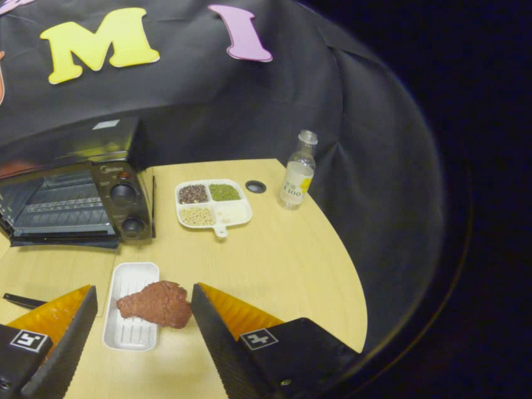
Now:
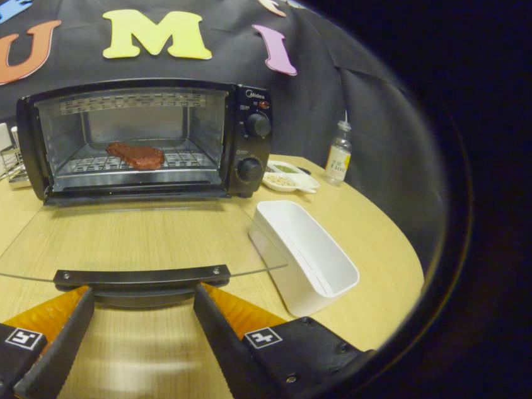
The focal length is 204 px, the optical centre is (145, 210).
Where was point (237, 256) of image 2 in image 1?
[106, 296]
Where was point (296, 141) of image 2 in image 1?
[278, 136]
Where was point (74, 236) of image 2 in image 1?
[27, 268]
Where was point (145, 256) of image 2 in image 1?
[56, 286]
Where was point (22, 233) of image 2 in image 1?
[4, 263]
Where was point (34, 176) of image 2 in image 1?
[2, 230]
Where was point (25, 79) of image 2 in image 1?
out of view
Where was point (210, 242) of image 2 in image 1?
[93, 282]
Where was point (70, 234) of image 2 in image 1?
[26, 267]
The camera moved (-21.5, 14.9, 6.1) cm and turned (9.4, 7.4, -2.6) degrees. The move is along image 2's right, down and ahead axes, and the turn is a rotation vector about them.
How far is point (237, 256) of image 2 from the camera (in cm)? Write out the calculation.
Same point in image 1: (106, 296)
Lens distortion: too large to triangulate
Estimated depth ≈ 20.6 cm
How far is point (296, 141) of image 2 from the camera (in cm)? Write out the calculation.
Same point in image 1: (278, 136)
Lens distortion: too large to triangulate
Estimated depth ≈ 62.0 cm
